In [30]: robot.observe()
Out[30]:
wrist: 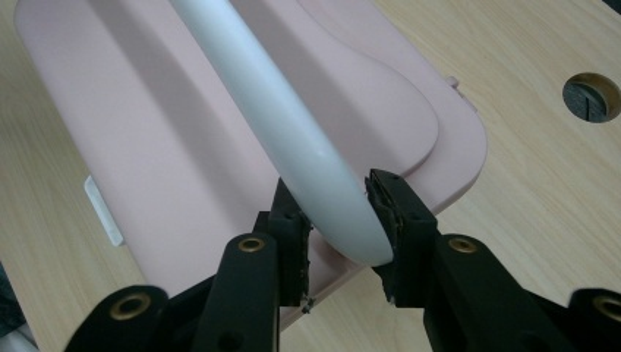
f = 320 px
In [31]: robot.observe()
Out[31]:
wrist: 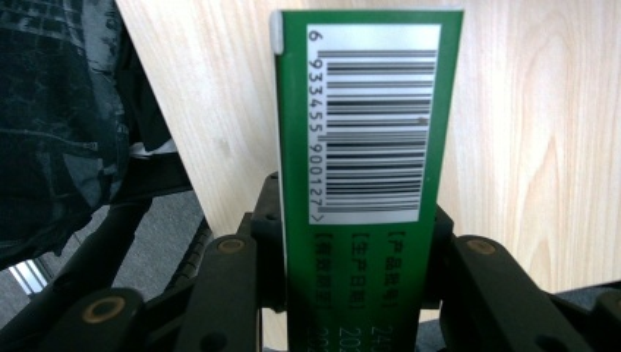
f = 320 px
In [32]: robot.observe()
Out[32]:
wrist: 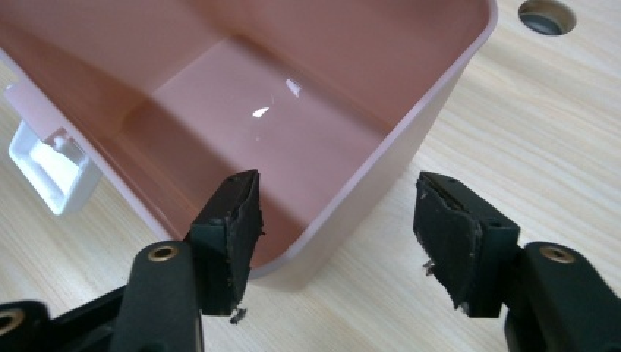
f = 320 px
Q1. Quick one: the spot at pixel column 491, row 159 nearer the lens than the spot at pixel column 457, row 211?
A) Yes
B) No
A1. B) No

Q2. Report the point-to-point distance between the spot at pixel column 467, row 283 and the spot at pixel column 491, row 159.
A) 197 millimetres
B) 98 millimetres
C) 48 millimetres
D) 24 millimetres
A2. A) 197 millimetres

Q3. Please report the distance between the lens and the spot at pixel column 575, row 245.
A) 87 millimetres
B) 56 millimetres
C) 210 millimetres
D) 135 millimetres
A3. C) 210 millimetres

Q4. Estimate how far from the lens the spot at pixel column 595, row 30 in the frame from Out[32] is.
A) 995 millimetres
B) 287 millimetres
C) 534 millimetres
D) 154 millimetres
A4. B) 287 millimetres

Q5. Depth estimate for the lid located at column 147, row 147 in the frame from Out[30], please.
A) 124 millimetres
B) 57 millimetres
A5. A) 124 millimetres

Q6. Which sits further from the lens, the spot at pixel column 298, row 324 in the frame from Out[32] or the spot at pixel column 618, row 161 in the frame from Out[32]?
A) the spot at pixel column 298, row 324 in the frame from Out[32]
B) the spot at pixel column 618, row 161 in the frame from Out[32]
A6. B) the spot at pixel column 618, row 161 in the frame from Out[32]

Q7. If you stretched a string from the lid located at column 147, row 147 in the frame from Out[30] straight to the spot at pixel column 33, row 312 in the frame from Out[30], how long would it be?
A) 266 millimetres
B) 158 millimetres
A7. A) 266 millimetres

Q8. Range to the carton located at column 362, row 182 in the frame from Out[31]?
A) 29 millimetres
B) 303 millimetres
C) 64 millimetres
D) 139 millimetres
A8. C) 64 millimetres

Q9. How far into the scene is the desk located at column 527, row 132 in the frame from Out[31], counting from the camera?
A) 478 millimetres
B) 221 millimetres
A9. B) 221 millimetres

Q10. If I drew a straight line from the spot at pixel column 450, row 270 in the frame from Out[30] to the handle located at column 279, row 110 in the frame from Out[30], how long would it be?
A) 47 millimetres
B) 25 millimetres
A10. A) 47 millimetres

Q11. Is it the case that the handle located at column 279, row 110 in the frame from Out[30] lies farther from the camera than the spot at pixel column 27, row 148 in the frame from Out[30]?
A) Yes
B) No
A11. B) No

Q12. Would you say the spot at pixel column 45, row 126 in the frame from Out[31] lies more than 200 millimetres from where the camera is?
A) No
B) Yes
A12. B) Yes

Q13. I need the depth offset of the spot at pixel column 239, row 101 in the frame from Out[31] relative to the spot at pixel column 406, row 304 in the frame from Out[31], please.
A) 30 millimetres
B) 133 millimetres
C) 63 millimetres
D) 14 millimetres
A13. B) 133 millimetres

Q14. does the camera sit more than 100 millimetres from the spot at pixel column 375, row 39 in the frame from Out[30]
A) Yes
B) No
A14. A) Yes

